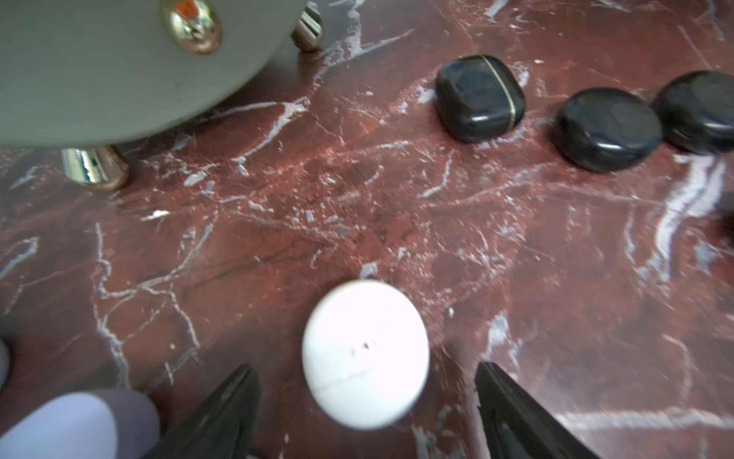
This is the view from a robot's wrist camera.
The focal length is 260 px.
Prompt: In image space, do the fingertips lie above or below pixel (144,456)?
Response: above

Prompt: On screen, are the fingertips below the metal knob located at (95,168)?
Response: yes

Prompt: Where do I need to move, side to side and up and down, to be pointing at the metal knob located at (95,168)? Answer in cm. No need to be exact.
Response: left: 14, up: 5

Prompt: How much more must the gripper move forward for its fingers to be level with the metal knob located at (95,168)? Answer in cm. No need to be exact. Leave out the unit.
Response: 7

